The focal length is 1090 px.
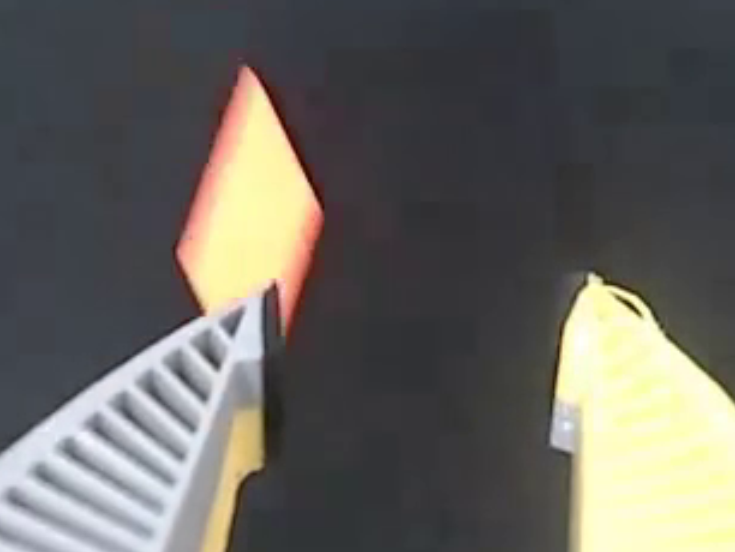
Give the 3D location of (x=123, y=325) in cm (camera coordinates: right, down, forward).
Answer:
(-5.6, 1.1, 25.4)

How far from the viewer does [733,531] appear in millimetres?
94

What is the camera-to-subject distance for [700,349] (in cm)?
28.7

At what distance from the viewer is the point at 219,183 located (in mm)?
259

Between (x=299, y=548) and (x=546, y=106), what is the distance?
12.4 cm

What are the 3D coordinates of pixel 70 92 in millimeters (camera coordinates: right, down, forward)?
(-70, -43, 251)

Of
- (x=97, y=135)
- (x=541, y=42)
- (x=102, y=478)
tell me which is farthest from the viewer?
(x=541, y=42)

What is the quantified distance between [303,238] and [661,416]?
0.161m

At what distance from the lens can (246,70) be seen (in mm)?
261

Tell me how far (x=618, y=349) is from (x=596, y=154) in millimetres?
169

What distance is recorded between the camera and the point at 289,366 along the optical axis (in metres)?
0.262

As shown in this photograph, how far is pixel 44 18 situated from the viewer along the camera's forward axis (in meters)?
0.250

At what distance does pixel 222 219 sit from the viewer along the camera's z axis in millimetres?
257

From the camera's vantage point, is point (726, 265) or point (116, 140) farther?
point (726, 265)

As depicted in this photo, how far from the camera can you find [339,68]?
0.873ft

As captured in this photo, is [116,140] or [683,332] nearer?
[116,140]

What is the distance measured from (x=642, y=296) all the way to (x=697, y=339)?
18 millimetres

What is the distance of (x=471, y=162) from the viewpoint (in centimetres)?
27.4

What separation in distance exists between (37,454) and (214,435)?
1.7 cm

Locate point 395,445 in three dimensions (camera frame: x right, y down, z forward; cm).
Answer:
(0.7, 4.0, 26.8)

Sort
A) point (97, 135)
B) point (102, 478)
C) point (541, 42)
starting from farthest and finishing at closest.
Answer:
point (541, 42), point (97, 135), point (102, 478)

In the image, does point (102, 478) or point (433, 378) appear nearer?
point (102, 478)

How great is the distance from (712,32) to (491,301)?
9.5cm
